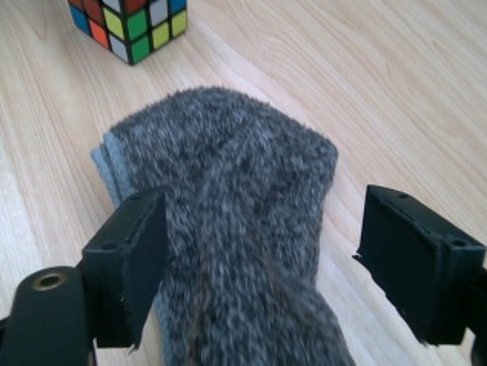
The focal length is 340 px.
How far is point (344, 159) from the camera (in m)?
0.217
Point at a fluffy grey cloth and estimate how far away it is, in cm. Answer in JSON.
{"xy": [241, 165], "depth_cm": 14.7}
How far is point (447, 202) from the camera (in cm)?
21.3
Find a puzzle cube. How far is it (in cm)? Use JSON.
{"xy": [134, 26], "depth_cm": 20.6}
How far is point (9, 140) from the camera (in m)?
0.186
